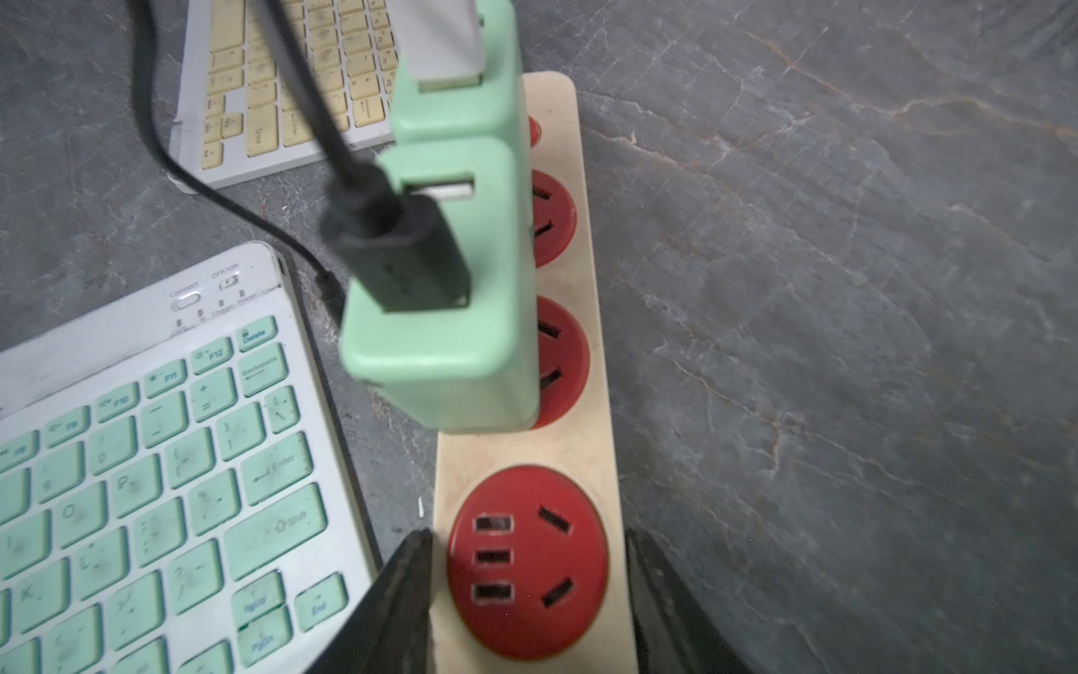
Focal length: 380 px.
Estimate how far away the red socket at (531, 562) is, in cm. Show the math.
True span ≈ 3.6 cm
Opposite edges: (447, 567), (607, 559)
Apparent span = √((607 - 447)² + (567 - 559)²) = 160 px
Depth = focal length × true span / apparent span = 380 × 3.6 / 160 = 8.6 cm
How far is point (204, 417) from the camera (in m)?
0.13
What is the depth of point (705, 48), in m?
0.19
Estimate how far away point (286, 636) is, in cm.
10.5
